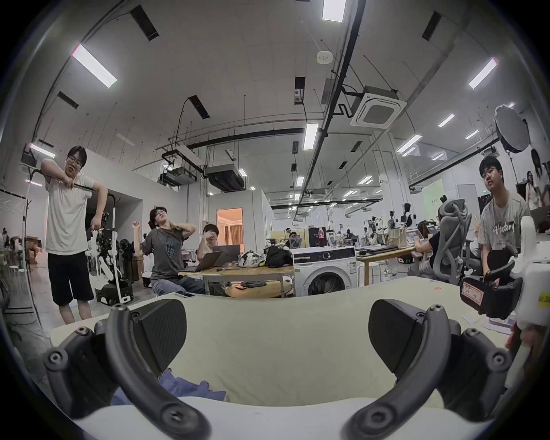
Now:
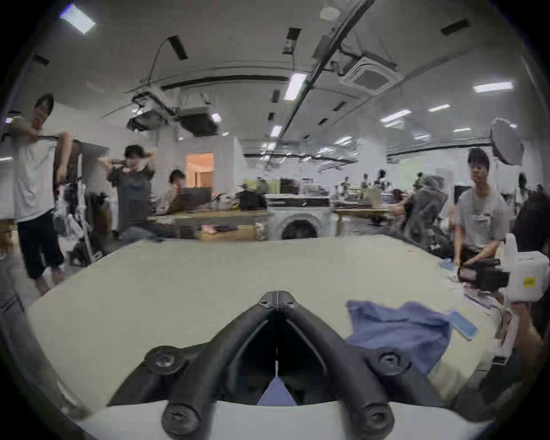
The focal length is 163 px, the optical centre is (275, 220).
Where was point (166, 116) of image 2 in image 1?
[195, 173]
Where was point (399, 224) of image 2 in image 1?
[428, 259]
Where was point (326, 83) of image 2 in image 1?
[338, 127]
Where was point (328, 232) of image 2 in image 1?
[355, 282]
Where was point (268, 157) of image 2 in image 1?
[295, 207]
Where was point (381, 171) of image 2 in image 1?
[406, 204]
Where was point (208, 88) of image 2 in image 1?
[232, 145]
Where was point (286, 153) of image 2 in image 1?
[313, 201]
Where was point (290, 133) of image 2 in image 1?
[314, 182]
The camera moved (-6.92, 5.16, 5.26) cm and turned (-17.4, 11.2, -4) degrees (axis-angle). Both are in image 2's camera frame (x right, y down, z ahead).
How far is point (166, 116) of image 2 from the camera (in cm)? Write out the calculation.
Match in image 1: (195, 173)
Lens distortion: too large to triangulate
Estimated depth ≈ 416.6 cm
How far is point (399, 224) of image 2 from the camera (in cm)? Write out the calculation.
Match in image 1: (428, 259)
Lens distortion: too large to triangulate
Estimated depth ≈ 149.9 cm
